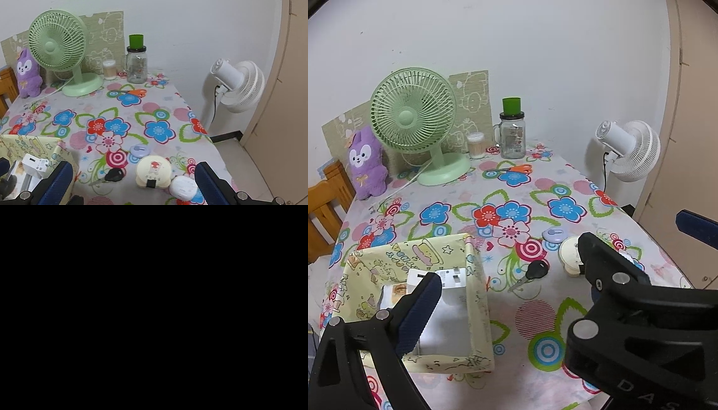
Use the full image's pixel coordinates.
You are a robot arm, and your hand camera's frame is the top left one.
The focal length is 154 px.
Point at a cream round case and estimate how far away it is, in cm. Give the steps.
Position in the image: (154, 170)
Endpoints: (135, 170), (172, 173)
Size in the image = sqrt((172 - 135)**2 + (173 - 170)**2) = 37 px
Actual size ~ 7.4 cm
Distance = focal length * actual size / size in the image = 154 * 7.4 / 37 = 30.8 cm
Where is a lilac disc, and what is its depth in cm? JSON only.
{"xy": [140, 150], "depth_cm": 33.7}
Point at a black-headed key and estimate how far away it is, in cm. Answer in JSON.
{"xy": [113, 175], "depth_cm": 29.6}
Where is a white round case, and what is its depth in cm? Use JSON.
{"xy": [182, 188], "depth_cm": 25.2}
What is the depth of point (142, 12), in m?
0.534
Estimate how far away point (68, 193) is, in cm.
25.4
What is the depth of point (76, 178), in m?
0.296
